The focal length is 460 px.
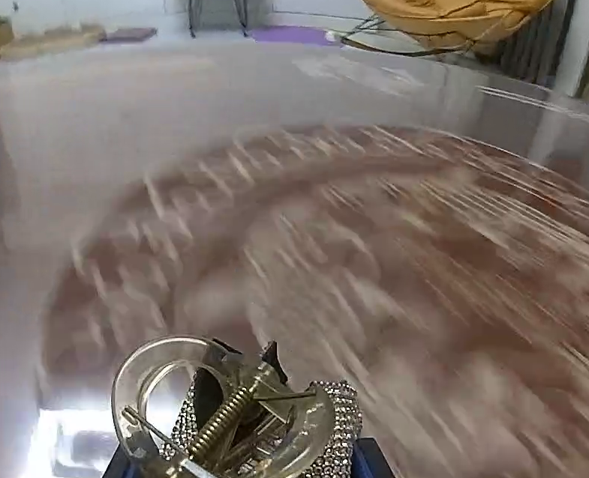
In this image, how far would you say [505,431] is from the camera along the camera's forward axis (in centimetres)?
13.7

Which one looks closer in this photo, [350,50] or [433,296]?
[433,296]

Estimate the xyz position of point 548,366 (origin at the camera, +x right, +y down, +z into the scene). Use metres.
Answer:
(0.104, 0.046, 0.161)

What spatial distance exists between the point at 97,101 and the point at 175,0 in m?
2.407

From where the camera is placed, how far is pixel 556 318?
18.3 centimetres

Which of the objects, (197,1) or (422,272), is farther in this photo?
(197,1)

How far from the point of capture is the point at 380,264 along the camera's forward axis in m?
0.196

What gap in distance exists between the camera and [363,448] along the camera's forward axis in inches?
4.00

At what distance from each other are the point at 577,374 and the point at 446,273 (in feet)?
0.238

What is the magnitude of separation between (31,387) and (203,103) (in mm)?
237

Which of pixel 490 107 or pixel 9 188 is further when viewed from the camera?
pixel 490 107

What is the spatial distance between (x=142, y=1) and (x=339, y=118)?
2508 mm

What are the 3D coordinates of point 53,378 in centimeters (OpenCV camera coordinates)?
(-8.2, 4.5, 13.6)

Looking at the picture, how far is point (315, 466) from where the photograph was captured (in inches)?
3.93

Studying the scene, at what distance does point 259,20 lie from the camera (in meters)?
2.436

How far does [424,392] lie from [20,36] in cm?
299.7

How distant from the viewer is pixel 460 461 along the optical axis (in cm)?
12.8

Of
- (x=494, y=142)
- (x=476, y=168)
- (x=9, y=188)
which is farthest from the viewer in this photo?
(x=494, y=142)

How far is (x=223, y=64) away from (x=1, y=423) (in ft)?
1.131

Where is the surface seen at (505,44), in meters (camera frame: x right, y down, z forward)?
(1.158, -1.113, 2.205)

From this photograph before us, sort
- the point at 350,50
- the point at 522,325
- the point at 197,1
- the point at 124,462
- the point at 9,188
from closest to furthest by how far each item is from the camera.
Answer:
the point at 124,462 < the point at 522,325 < the point at 9,188 < the point at 350,50 < the point at 197,1

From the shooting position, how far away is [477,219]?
23.3 centimetres

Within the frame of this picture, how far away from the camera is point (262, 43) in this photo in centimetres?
45.3
